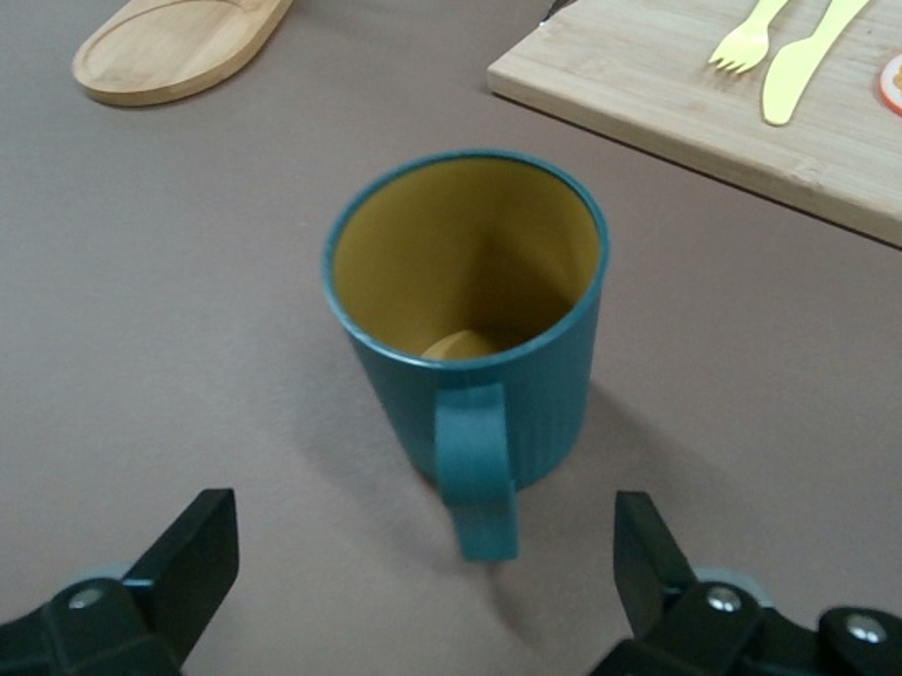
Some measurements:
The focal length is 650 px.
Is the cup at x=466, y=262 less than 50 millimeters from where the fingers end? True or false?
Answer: false
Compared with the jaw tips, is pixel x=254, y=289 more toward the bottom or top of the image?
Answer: top
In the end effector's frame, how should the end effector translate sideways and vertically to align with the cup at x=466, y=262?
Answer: 10 millimeters to the right, 64 millimeters up
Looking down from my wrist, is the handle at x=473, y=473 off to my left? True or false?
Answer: false
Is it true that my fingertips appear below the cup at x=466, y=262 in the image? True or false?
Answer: true
